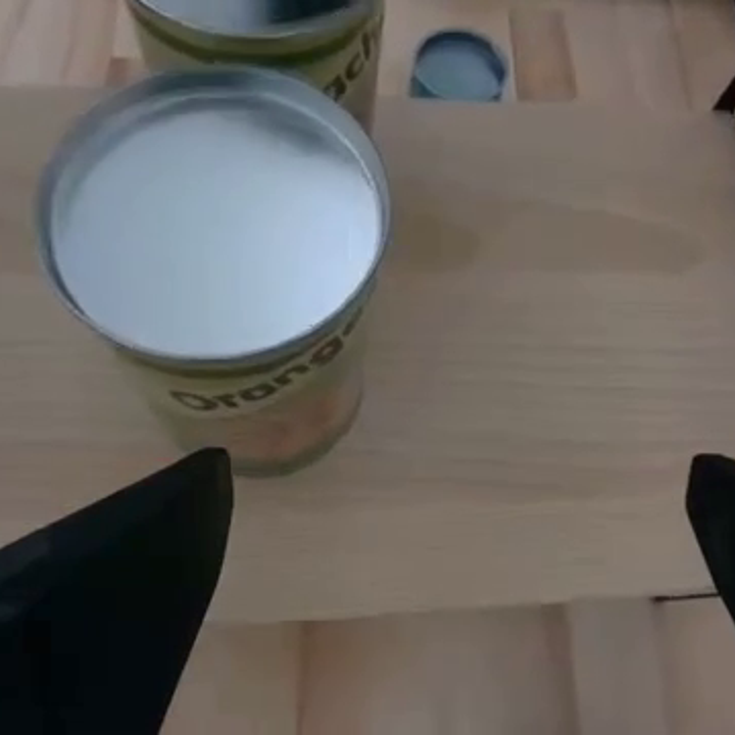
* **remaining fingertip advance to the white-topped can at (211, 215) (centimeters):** 3.5
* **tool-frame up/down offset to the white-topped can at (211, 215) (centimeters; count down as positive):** -4.0
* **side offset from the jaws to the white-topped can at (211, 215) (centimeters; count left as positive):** 5.0
